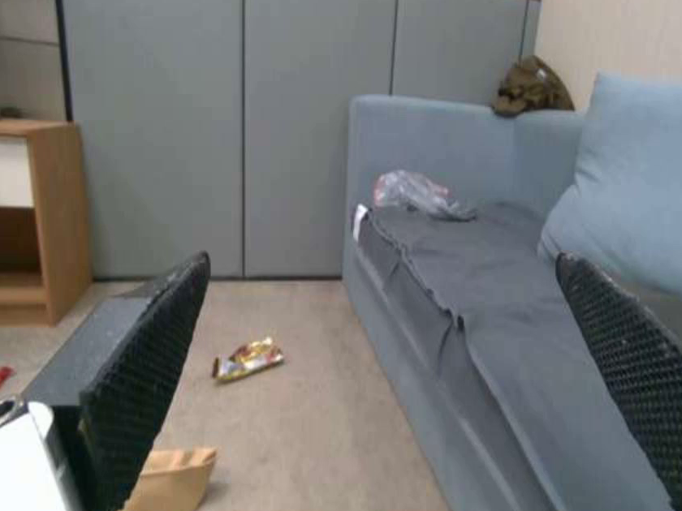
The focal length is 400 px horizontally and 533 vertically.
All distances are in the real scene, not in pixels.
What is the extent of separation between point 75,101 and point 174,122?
1.006ft

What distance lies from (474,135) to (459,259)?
0.674 metres

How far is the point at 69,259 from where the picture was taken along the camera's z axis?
1.269 meters

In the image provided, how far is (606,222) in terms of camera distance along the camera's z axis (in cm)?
84.5

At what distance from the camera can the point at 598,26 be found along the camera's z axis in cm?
126.4

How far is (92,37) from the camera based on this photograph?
1270 millimetres

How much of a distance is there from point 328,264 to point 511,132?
30.88 inches

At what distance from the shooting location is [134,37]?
129.0 cm

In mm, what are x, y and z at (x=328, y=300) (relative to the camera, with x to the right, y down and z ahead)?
(-45, 120, 1406)

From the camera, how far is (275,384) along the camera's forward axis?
0.981m

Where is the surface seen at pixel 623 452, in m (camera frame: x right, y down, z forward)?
(0.302, 0.158, 0.412)

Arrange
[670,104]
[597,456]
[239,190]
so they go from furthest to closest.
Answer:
[239,190]
[670,104]
[597,456]

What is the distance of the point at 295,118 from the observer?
1.442 metres

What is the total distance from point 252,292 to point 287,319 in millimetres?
214

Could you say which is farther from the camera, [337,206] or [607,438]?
[337,206]

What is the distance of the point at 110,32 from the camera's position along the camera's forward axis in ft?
4.182

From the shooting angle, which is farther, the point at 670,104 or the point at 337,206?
the point at 337,206

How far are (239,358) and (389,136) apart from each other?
749 mm

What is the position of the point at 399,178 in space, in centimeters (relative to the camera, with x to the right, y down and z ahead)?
(18.5, -18.3, 123.8)

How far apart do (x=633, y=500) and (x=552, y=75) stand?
4.249 feet

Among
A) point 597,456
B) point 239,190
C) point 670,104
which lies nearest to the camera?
point 597,456

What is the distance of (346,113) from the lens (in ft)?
4.814
